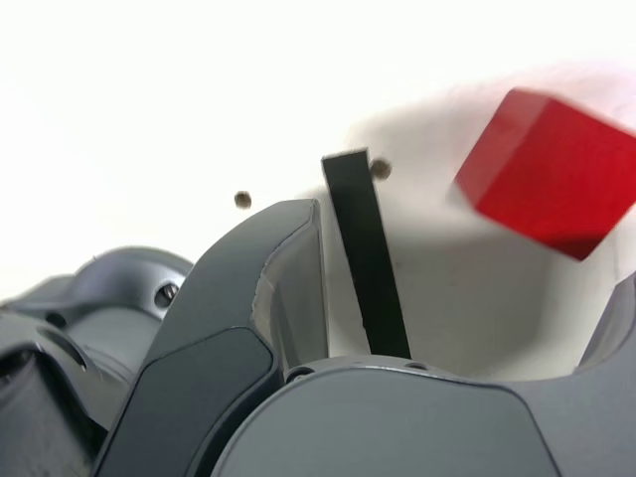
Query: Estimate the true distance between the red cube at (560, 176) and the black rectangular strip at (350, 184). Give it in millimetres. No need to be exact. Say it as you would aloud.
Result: eighty millimetres
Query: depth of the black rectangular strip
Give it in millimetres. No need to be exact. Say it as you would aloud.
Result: one hundred sixty-nine millimetres
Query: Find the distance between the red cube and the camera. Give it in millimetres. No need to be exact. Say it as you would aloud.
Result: one hundred fifteen millimetres
